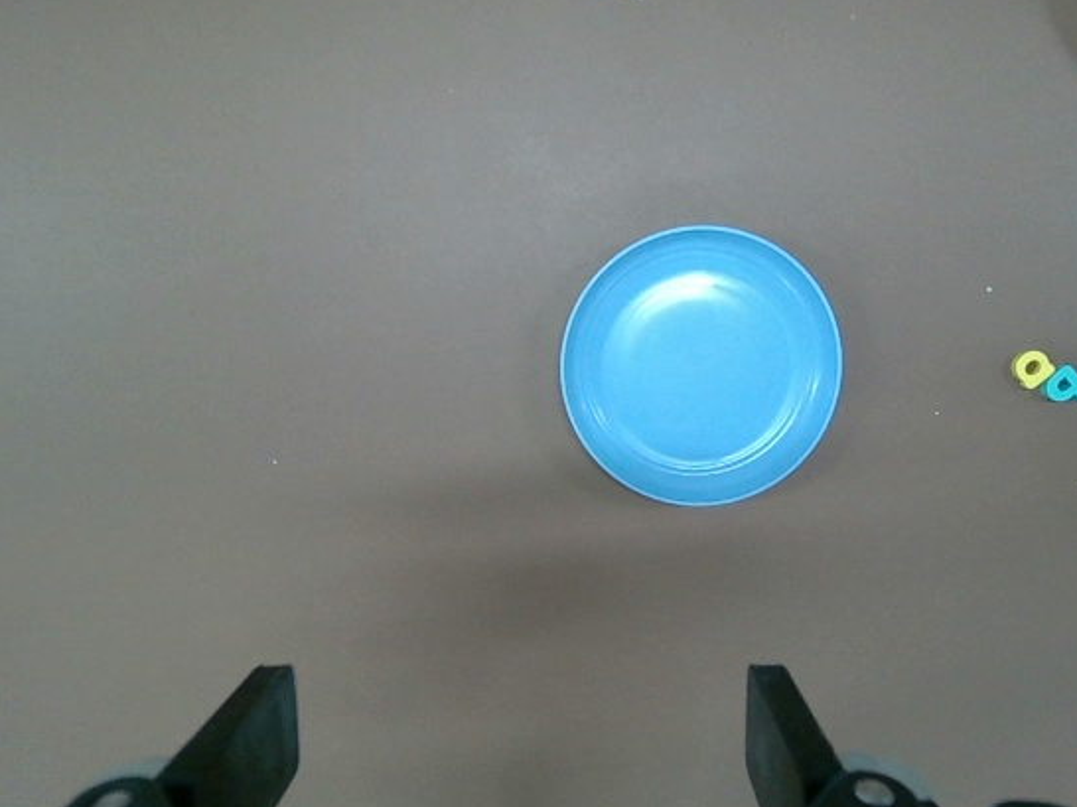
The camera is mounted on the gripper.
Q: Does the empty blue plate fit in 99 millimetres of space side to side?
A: No
